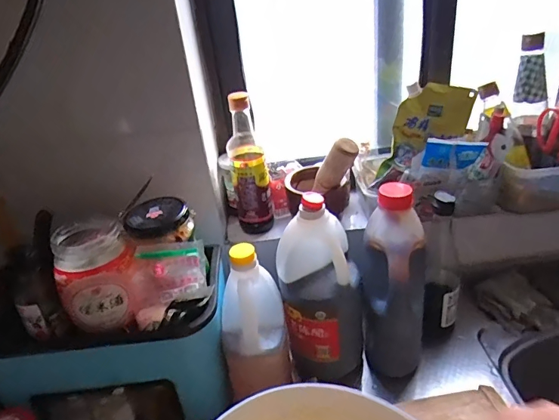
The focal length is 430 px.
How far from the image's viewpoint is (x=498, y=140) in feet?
2.283

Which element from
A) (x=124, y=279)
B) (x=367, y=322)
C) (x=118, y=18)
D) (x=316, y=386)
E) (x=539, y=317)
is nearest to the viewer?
(x=316, y=386)

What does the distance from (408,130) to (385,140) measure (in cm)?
15.1

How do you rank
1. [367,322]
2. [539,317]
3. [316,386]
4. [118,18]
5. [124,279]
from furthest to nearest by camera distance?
[539,317] > [367,322] > [118,18] > [124,279] > [316,386]

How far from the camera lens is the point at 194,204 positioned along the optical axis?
0.714m

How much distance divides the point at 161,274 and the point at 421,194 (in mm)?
431

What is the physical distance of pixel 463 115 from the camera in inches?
30.36

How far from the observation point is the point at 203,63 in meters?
0.736

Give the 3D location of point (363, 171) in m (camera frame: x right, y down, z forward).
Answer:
(0.155, -0.070, 0.787)

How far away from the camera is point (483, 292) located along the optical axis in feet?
2.570

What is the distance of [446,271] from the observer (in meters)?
0.734

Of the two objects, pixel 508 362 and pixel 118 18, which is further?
pixel 508 362

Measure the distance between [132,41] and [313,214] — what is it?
1.156 feet

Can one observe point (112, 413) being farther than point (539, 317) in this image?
No

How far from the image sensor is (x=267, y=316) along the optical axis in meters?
0.574

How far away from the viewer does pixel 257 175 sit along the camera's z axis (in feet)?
2.344

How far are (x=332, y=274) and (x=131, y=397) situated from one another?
32.1 cm

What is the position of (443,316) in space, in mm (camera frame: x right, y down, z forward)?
(273, 178, 712)

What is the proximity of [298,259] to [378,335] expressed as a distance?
19.8cm

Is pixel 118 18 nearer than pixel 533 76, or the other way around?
pixel 118 18

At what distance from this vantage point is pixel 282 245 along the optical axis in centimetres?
59.5

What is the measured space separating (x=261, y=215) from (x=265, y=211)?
11mm

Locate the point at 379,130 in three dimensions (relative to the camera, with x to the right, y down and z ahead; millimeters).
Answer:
(208, -166, 890)
